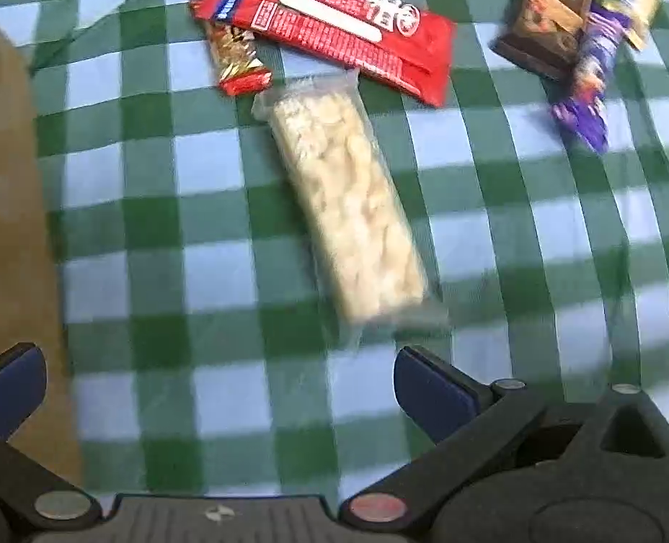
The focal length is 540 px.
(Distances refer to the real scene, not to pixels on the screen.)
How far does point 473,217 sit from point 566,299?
0.213 feet

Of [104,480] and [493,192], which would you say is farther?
[493,192]

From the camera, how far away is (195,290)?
0.24 metres

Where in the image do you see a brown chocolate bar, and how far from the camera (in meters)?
(553, 9), 0.277 meters

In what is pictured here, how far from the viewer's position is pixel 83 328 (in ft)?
0.74

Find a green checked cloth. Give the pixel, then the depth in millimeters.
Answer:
[167,243], 238 millimeters

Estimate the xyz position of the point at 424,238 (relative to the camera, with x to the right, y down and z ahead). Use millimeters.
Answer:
(43, -15, 254)

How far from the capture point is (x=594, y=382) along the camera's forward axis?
0.25 meters

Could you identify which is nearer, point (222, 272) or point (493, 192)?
point (222, 272)

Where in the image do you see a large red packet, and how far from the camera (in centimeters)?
(333,23), 25.6 centimeters

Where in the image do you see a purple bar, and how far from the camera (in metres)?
(592,73), 0.259 metres

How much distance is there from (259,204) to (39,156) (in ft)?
0.39

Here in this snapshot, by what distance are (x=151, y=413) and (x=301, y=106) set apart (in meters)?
0.15

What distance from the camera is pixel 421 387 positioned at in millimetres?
127

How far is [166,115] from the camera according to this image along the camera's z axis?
0.817ft

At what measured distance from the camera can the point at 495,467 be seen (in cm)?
7.9

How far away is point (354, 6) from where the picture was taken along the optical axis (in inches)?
10.27

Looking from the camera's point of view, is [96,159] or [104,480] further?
[96,159]

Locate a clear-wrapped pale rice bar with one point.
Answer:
(347, 199)

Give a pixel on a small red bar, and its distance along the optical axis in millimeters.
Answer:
(236, 59), 246 millimeters

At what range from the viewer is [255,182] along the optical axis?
0.25 meters

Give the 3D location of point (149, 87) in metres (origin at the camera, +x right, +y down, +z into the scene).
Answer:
(-0.093, -0.094, 0.250)

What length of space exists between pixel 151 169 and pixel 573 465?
226mm
